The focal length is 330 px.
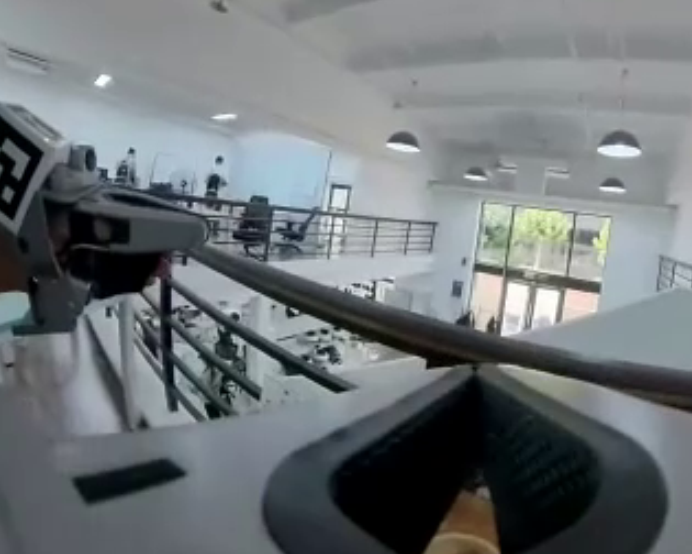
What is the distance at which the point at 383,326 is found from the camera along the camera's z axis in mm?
736

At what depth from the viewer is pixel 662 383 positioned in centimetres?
37.6

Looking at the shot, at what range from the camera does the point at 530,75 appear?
3558mm

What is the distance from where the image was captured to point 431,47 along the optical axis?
3832 mm

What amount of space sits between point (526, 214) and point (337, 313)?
253.65 inches

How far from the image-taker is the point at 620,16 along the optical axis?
1.860 m

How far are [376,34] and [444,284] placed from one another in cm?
510.0

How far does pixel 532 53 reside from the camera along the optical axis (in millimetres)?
2947

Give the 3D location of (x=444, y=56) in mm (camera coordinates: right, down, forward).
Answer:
(1142, -2962, 3737)

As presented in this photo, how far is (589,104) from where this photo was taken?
347.0 cm

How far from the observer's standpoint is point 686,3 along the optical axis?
1.227m

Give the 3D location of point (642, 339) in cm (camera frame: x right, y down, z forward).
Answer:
(148.2, 43.2, 131.3)

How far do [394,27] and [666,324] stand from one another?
14.500 ft

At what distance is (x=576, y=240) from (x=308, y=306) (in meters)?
6.508

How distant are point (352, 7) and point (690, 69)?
13.934ft

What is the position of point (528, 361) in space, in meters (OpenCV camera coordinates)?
(0.299, 0.161, 0.525)

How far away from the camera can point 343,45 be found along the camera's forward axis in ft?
14.521
